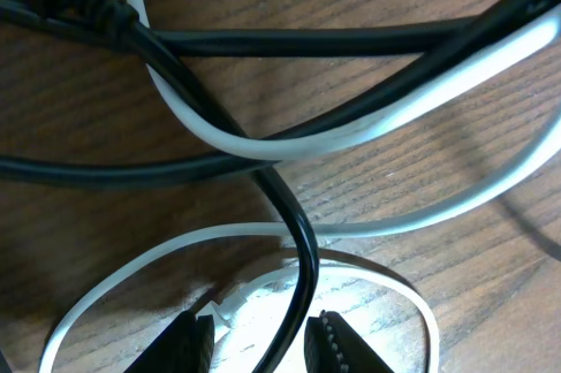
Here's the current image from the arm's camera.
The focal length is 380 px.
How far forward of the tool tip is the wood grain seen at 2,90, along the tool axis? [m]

0.014 meters

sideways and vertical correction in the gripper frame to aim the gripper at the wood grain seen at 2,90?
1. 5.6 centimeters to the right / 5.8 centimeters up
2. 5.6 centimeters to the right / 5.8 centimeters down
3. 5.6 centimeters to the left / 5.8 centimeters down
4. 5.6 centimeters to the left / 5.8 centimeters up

4.

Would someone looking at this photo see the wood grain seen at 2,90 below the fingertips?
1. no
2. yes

1.

